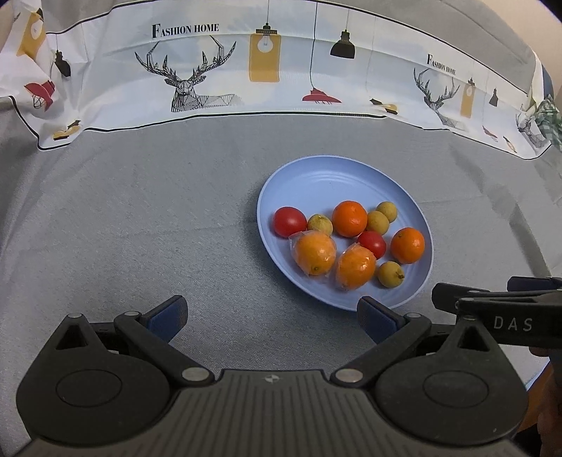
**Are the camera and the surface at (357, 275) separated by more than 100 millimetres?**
yep

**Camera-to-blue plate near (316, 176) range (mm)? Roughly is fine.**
313 millimetres

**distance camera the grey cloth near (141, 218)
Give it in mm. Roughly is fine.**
255 millimetres

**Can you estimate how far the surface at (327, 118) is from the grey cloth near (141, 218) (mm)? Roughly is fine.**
332 millimetres

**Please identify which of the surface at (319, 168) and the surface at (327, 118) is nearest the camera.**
the surface at (319, 168)

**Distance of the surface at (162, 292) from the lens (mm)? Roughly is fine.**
214 millimetres

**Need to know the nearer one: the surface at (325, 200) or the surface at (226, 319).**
the surface at (226, 319)

